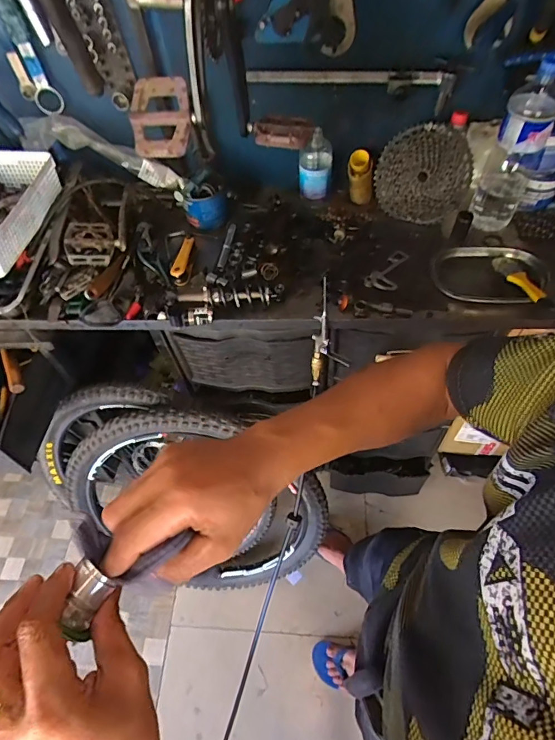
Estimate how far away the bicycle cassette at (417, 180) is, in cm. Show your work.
Edges: (423, 123), (423, 224)
Actual size ≈ 22.0 cm
Size in the image = 224 − 123 = 101 px
Focal length ≈ 440 px
Depth = focal length × actual size ÷ size in the image = 440 × 22.0 ÷ 101 = 95.8 cm
